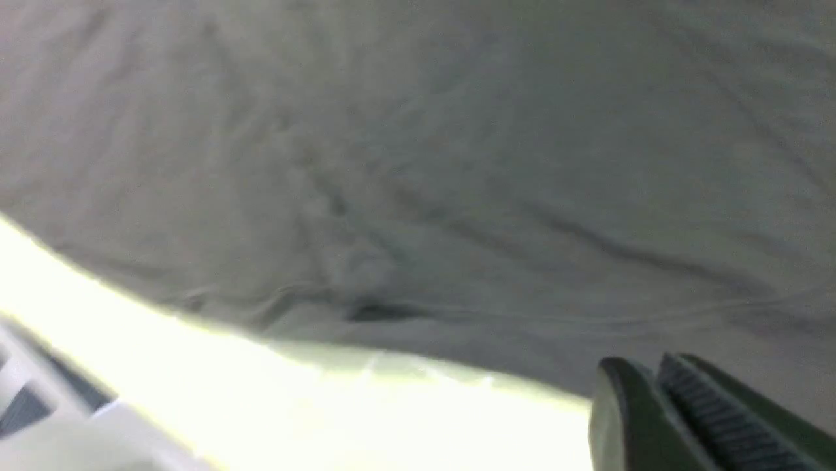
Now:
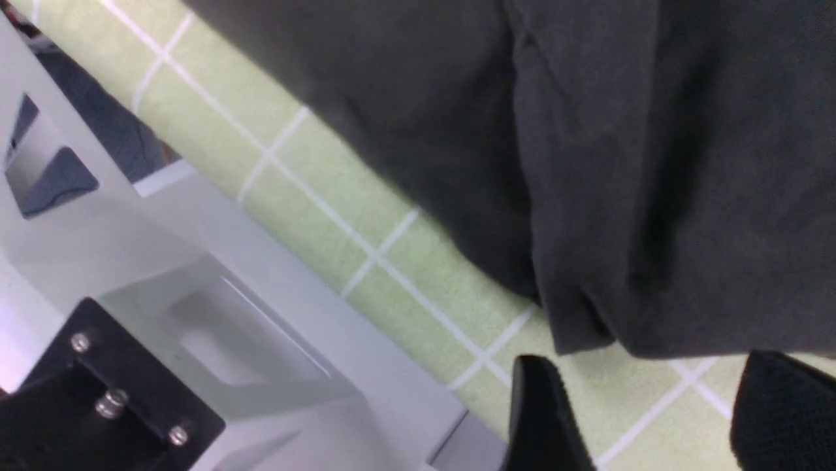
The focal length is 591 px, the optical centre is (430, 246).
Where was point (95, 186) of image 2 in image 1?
[50, 408]
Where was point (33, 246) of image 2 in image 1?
out of view
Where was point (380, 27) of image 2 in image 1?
[209, 269]
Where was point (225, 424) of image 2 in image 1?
out of view
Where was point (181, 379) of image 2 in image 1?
out of view
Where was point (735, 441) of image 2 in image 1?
on the gripper
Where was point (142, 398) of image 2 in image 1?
out of view
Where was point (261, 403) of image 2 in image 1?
out of view
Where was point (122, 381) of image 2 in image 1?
out of view
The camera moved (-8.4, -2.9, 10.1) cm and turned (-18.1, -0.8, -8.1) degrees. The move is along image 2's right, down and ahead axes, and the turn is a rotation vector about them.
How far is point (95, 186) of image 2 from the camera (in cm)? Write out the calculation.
In image 1: (50, 408)
Lens distortion: small
Without the rotation = (50, 408) rotated by (18.1, 0.8, 8.1) degrees = (64, 165)
Shift in x = 64 − 95 = -31 px
Pixels from centre = 64 − 430 = -366 px
Depth = (focal length × move right − pixels from centre × move ahead) / shift = (591 × (-8.4) − (-366) × 10.1) / (-31) = (-4964.4 − (-3696.6)) / (-31) = -1267.8 / (-31) = 40.9 cm
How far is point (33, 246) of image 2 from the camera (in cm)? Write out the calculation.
In image 1: out of view, so can't triangulate
Depth by eye ≈ 35.4 cm
